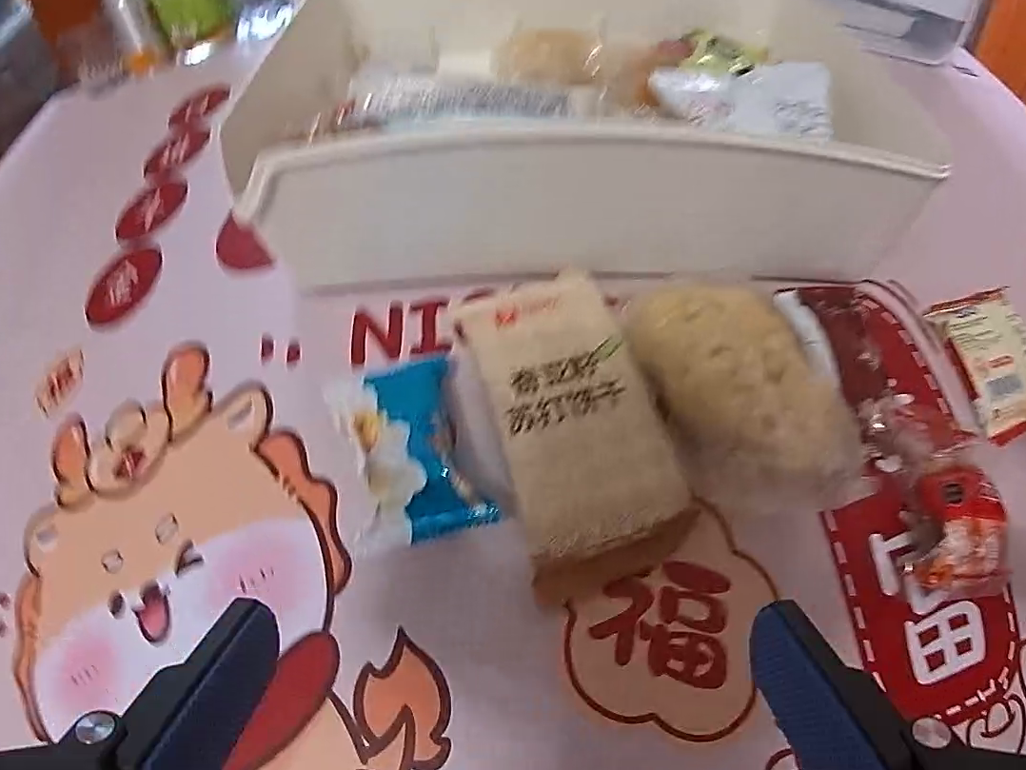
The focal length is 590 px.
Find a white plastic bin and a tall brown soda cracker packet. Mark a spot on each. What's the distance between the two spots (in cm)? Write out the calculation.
White plastic bin: at (603, 194), depth ≈ 20.8 cm
Tall brown soda cracker packet: at (603, 495), depth ≈ 20.0 cm
Gap in the image plane ≈ 11.3 cm
Depth gap = 20.8 − 20.0 = 0.8 cm
Distance = √(gap in the image plane² + depth gap²) = √(11.3² + 0.8²) = 11.3 cm
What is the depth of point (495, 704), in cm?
18.3
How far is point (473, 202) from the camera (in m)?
0.212
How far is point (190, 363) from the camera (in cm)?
25.2
